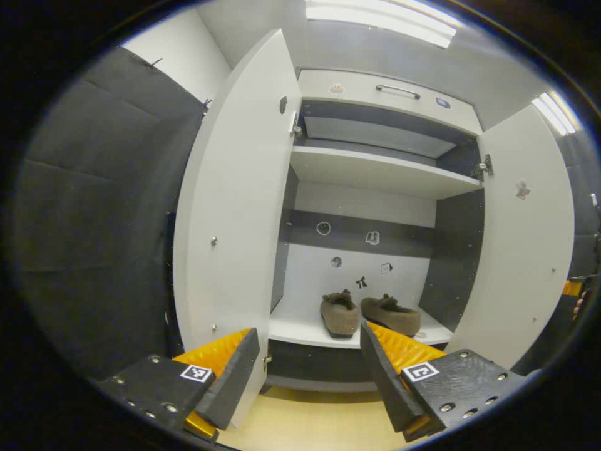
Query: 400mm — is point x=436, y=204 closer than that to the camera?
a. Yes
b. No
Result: b
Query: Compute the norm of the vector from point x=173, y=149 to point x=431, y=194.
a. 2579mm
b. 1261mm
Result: b
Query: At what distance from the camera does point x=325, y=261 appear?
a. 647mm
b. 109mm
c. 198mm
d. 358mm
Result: a
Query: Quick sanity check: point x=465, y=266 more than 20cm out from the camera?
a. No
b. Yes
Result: b
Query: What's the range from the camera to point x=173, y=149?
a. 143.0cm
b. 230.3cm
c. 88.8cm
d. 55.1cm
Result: c
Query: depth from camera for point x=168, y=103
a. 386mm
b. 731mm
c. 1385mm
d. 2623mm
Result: b
